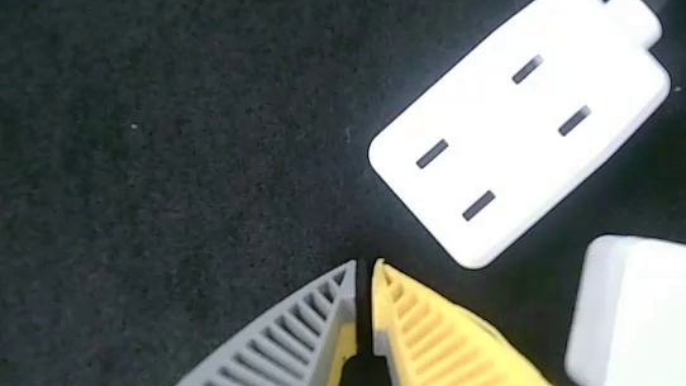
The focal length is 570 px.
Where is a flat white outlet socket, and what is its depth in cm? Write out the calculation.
Pixel: (519, 136)
Edge pixels: (415, 215), (648, 8)
Size in pixels = √((648 − 415)² + (215 − 8)²) = 312 px
True size ≈ 5.5 cm
Distance from the camera = focal length × true size ÷ size in pixels = 570 × 5.5 ÷ 312 = 10.0 cm
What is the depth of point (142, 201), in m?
0.121
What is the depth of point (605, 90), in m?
0.097
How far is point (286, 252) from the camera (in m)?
0.121
